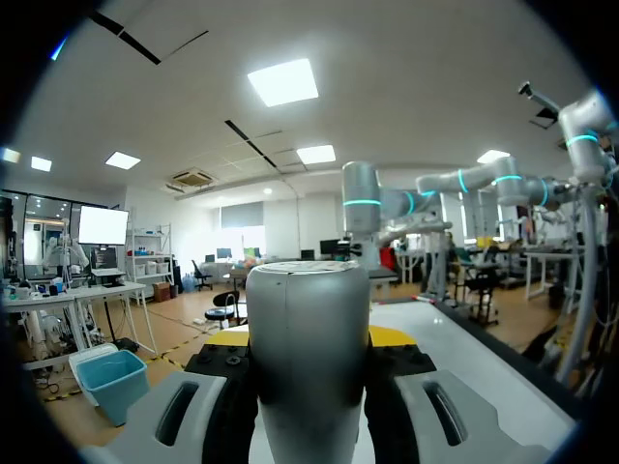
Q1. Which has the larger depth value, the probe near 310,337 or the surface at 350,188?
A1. the surface at 350,188

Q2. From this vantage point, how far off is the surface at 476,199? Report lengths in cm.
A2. 372 centimeters

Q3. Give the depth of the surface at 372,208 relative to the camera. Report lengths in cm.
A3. 50 centimeters

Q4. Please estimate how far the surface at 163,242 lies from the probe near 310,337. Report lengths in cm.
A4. 542 centimeters

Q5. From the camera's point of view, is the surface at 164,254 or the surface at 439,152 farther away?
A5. the surface at 164,254

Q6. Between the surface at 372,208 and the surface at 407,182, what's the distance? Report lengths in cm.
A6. 479 centimeters

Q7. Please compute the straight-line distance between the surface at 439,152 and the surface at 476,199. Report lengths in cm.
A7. 180 centimeters

